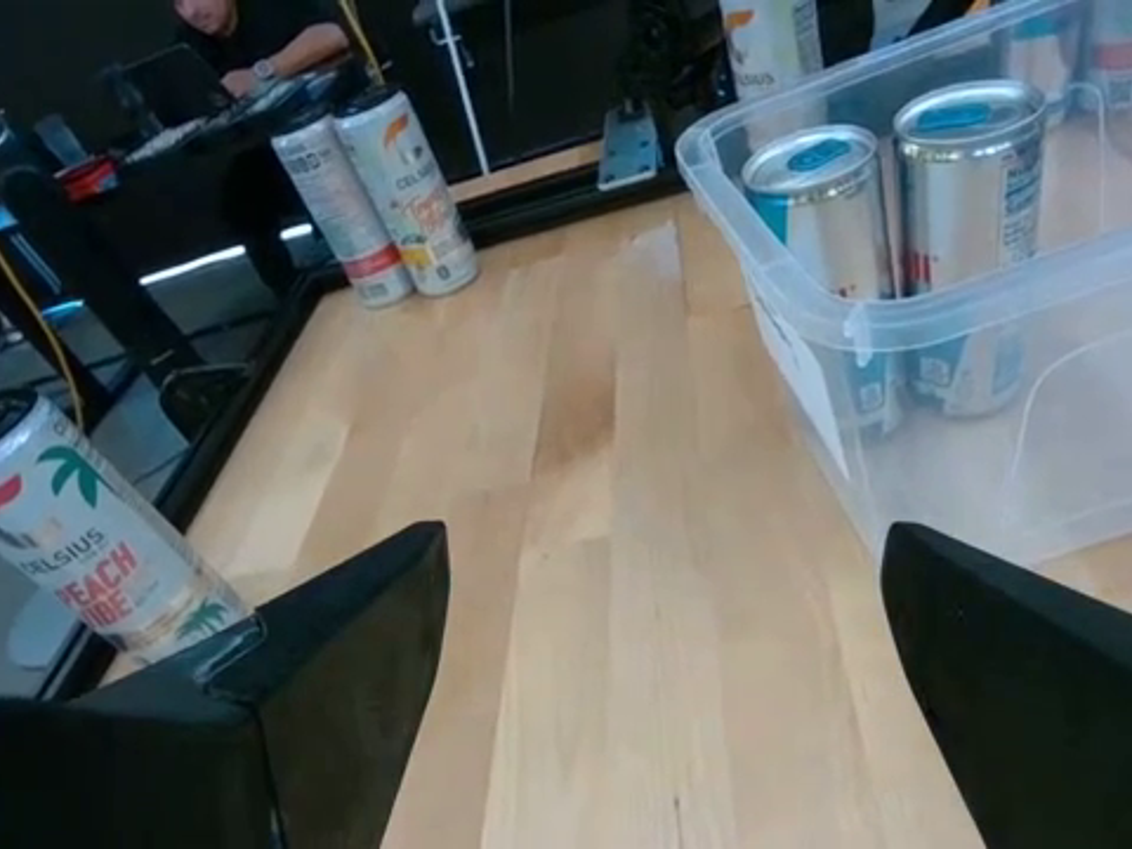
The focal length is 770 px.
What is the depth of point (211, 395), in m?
0.581
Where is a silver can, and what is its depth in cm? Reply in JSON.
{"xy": [972, 130], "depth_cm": 27.4}
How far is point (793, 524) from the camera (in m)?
0.343
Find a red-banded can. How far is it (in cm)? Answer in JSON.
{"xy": [312, 154], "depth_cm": 55.9}
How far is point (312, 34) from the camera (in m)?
2.241
